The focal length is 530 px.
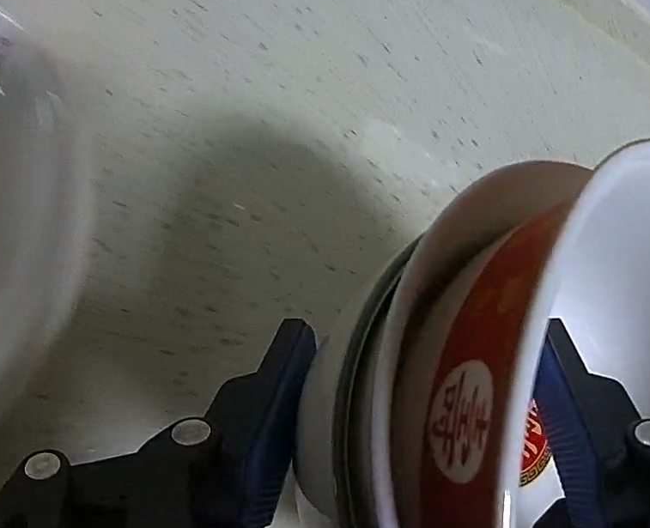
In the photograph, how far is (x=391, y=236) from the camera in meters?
0.209

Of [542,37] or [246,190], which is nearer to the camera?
[246,190]

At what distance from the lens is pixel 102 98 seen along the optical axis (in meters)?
0.181

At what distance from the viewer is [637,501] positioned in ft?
0.204

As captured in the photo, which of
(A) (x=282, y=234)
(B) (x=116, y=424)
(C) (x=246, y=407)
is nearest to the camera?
(C) (x=246, y=407)

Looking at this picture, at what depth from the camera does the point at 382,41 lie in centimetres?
25.7

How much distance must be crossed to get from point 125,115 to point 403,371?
144mm

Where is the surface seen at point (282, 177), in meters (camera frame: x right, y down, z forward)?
(-0.017, -0.032, 0.200)

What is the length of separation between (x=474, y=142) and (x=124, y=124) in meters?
0.167

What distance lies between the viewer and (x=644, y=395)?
153 mm

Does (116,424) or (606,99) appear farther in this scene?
(606,99)

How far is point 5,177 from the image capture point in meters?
0.149

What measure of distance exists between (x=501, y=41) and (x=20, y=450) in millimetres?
335

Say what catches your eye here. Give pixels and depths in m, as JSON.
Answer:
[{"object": "counter", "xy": [275, 49], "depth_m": 0.225}]

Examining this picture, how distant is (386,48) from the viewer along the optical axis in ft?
0.842

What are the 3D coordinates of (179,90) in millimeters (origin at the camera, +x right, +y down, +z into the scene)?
(-60, -66, 197)

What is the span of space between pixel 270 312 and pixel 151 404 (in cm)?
5.1

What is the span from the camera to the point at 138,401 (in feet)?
0.488
